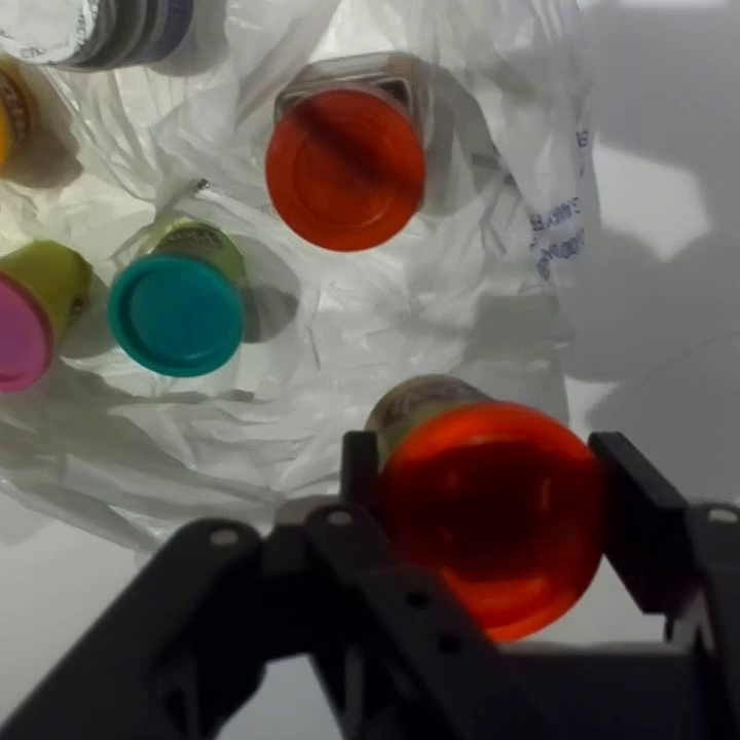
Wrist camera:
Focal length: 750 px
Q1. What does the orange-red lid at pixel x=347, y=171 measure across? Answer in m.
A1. Around 0.043 m

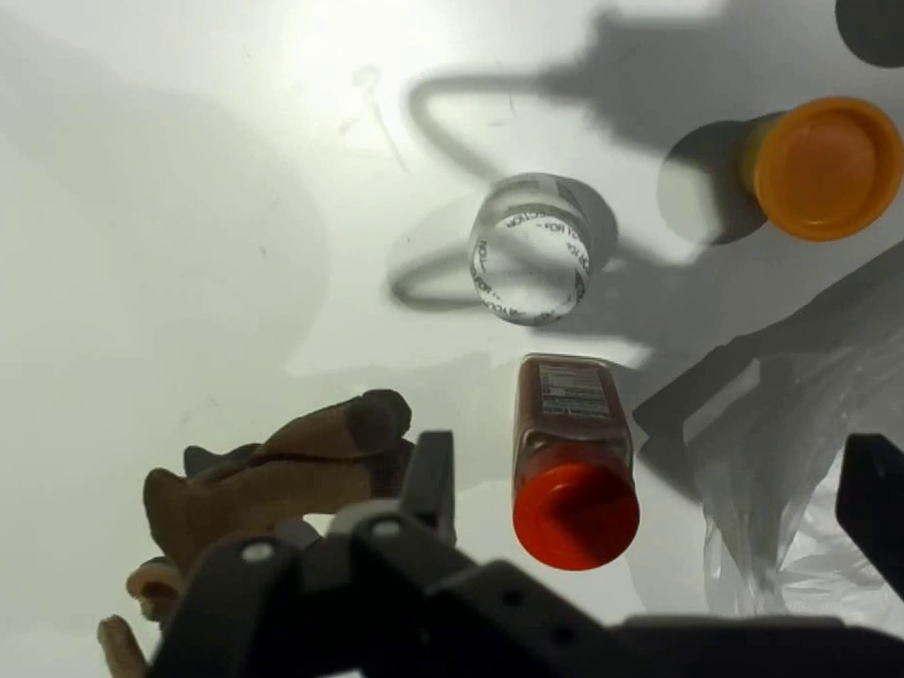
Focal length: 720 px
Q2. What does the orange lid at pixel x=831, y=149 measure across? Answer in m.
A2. Around 0.050 m

